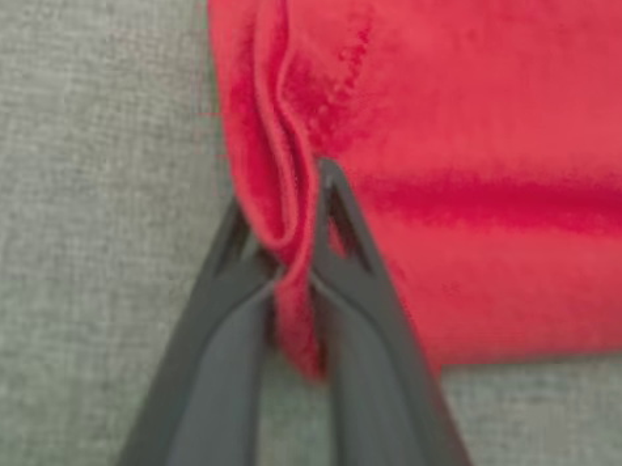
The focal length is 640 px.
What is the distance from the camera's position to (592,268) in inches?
4.72

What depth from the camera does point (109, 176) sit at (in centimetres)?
10.7

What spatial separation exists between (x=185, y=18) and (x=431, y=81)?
5.1 cm

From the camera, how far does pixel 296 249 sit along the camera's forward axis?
3.38 inches

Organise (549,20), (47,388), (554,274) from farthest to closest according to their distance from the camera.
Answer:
(549,20), (554,274), (47,388)

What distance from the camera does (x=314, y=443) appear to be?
3.97 inches

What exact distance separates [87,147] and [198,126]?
0.066ft

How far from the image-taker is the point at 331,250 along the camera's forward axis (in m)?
0.087

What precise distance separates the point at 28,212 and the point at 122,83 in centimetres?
3.0

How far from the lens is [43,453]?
0.301 ft

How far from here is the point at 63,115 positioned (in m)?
0.109

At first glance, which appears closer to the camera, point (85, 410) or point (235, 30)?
point (85, 410)

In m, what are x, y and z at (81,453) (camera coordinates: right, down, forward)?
(-0.032, 0.031, 0.093)

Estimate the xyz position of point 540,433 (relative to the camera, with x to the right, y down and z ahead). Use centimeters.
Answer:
(3.7, 3.2, 11.0)

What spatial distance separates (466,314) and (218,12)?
2.87 inches

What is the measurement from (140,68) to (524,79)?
7.9 centimetres

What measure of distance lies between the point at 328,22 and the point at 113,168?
0.161 ft

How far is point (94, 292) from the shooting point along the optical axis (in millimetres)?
100

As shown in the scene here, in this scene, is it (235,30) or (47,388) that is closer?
(47,388)

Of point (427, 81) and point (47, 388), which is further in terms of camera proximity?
point (427, 81)

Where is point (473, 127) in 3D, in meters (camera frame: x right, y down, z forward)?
(0.032, -0.021, 0.124)

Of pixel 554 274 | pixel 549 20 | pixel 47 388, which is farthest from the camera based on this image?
pixel 549 20

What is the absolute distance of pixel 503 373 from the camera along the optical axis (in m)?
0.114
